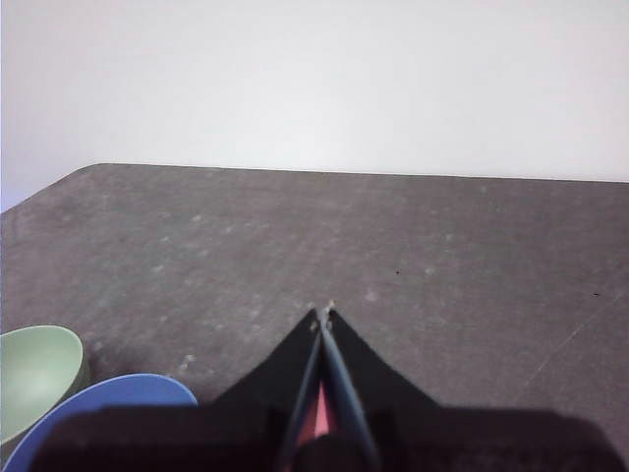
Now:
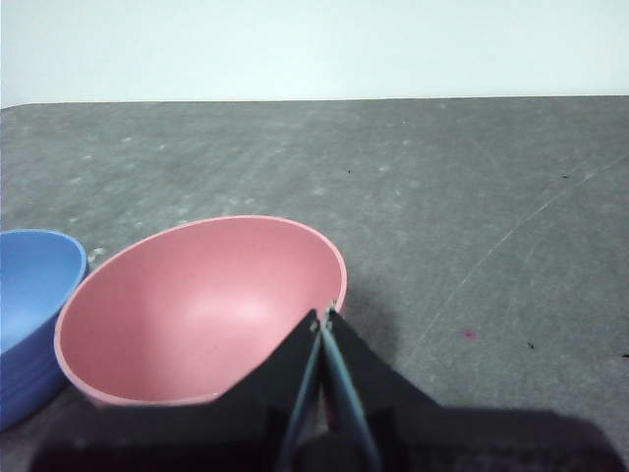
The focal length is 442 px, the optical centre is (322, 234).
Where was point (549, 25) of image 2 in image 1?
[589, 119]
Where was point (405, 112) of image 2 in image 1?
[448, 195]
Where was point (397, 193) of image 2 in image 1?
[442, 304]
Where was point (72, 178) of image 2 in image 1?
[155, 266]
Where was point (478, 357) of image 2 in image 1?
out of view
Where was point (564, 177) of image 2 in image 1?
[596, 295]
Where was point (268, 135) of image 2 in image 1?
[322, 219]
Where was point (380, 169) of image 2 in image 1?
[426, 271]
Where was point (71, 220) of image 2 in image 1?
[161, 319]
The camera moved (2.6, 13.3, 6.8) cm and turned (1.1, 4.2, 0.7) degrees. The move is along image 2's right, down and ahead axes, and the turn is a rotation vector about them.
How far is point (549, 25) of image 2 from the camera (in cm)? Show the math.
Match in image 1: (589, 119)
Lens distortion: small
Corrected for the turn = (589, 119) rotated by (-1.1, -4.2, -0.7) degrees = (544, 129)
Parallax in y = 129 - 25 = 104 px
Pixels from centre = 129 - 234 = -105 px
Depth = (focal length * move down - pixels from centre * move ahead) / parallax = (442 * 13.3 - (-105) * 6.8) / 104 = (5878.6 - (-714)) / 104 = 6592.6 / 104 = 63.4 cm
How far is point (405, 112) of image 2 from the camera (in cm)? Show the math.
Match in image 1: (448, 195)
Lens distortion: small
Corrected for the turn = (448, 195) rotated by (-1.1, -4.2, -0.7) degrees = (413, 203)
Parallax in y = 203 - 112 = 91 px
Pixels from centre = 203 - 234 = -31 px
Depth = (focal length * move down - pixels from centre * move ahead) / parallax = (442 * 13.3 - (-31) * 6.8) / 91 = (5878.6 - (-210.8)) / 91 = 6089.4 / 91 = 66.9 cm
